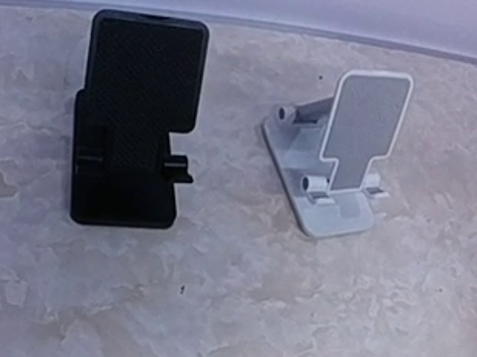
the black folding stand at (x=136, y=120) width, estimated:
2.8 in.
the black folding stand at (x=136, y=120)-the white stand at (x=343, y=151) closer to camera:
The black folding stand.
